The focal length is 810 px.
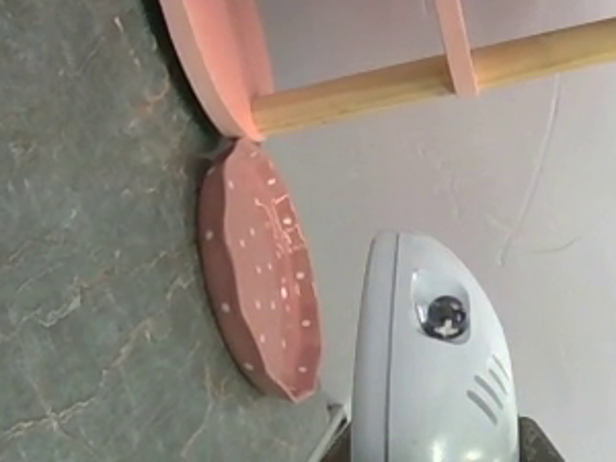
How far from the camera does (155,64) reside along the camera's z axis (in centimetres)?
54.8

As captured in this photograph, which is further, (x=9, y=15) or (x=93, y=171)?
(x=93, y=171)

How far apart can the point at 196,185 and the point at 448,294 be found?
480 mm

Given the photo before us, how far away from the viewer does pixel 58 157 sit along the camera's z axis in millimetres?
407

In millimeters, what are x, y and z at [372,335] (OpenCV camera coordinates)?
(7, 12, 91)

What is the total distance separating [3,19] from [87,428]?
18.2 cm

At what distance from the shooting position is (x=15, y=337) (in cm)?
33.9

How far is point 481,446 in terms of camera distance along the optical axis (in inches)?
3.29

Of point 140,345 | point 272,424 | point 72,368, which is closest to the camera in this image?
point 72,368

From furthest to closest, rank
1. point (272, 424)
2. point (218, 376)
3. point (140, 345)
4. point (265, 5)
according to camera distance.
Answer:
point (265, 5), point (272, 424), point (218, 376), point (140, 345)

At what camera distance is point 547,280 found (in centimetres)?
74.2

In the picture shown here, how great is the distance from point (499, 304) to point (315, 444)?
0.222 m

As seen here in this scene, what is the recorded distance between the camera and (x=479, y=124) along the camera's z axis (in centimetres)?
73.6

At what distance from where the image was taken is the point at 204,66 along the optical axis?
557 mm

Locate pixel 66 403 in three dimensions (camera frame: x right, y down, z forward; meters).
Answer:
(-0.101, 0.074, 0.358)

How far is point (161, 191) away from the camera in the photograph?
50.9cm

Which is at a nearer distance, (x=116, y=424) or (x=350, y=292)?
(x=116, y=424)

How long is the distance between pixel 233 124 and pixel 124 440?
0.864ft

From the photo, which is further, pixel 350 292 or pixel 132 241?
pixel 350 292

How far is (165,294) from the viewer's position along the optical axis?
47.9 cm

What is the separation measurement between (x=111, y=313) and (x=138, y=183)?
9.6cm

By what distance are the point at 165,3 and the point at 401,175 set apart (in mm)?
288

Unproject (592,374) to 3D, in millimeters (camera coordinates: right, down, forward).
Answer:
(276, 139, 745)
